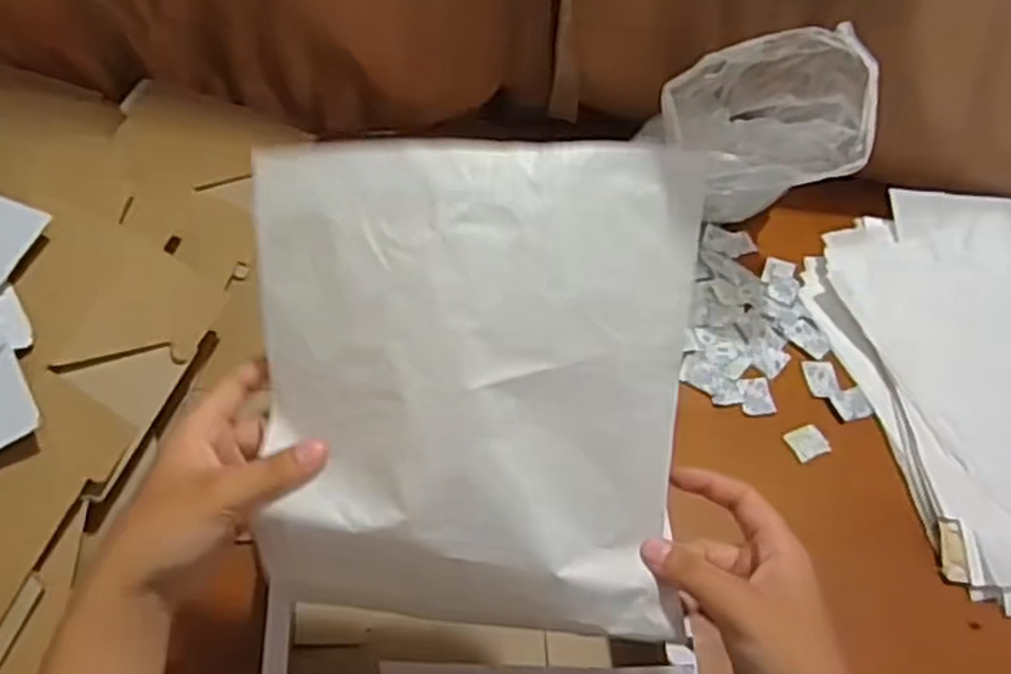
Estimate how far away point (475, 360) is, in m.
0.360
